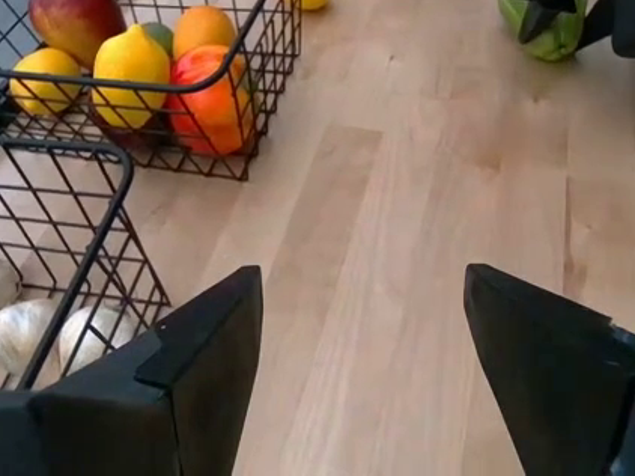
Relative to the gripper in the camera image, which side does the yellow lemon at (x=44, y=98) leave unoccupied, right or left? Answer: Right
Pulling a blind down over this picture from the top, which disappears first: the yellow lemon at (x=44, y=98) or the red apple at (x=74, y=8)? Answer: The red apple
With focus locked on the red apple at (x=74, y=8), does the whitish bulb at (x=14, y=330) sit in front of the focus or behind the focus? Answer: In front of the focus
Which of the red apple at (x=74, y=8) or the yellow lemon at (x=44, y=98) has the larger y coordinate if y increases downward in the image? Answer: The yellow lemon
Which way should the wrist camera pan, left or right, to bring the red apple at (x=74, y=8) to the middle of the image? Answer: Left
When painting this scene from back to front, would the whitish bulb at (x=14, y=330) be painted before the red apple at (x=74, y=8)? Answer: No
